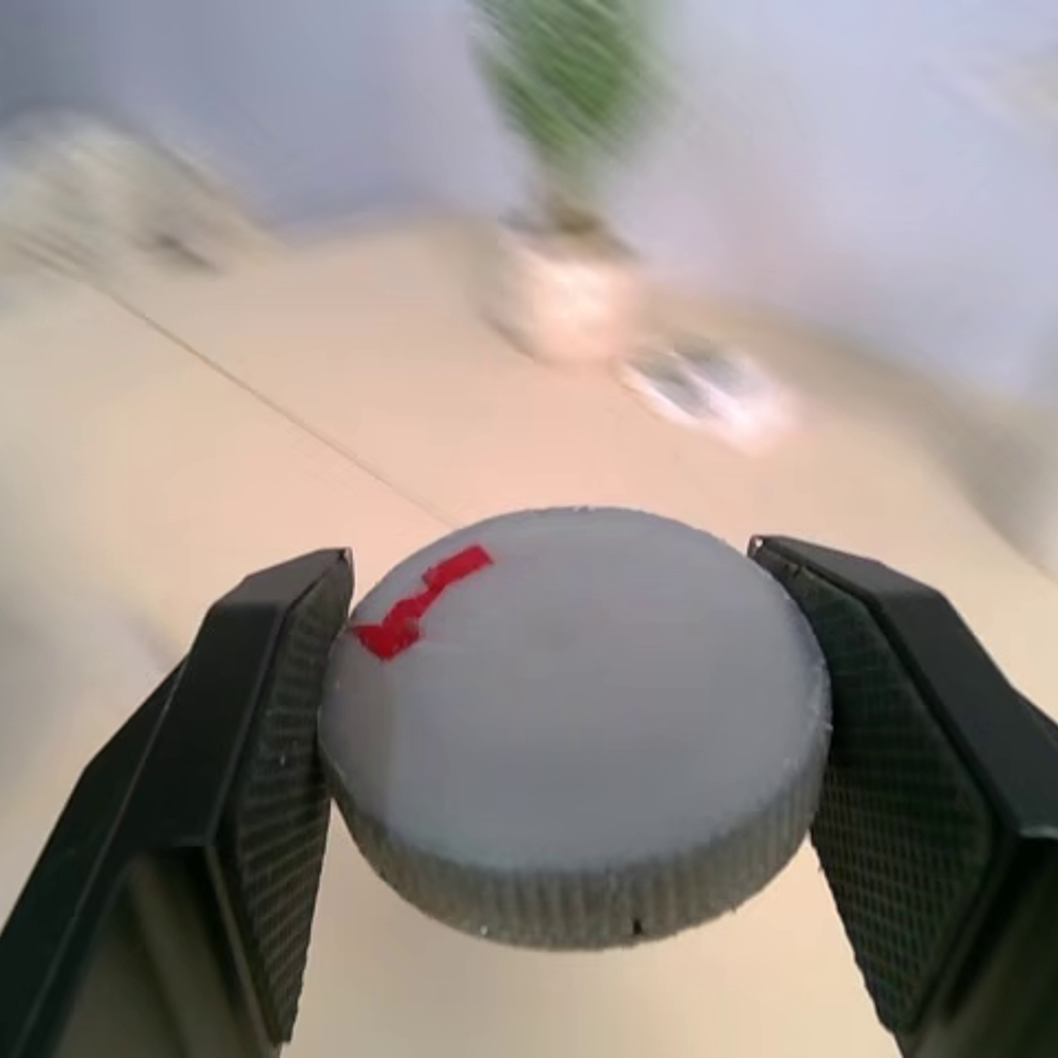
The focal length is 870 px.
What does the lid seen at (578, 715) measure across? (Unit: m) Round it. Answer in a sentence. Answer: A grasp on the lid seen at (578, 715) requires a jaw opening of about 0.04 metres.
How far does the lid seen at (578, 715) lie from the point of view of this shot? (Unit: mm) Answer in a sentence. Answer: The lid seen at (578, 715) lies at roughly 76 millimetres from the camera.
